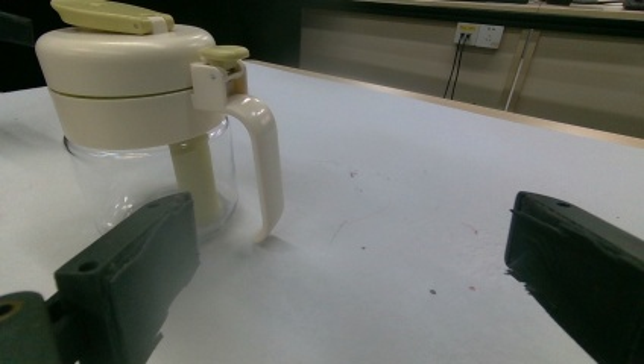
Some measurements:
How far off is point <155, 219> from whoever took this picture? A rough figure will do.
7 cm
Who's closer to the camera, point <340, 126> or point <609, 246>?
Point <609, 246>
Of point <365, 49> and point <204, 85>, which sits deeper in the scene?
Point <365, 49>
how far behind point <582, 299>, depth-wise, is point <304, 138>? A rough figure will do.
26 cm
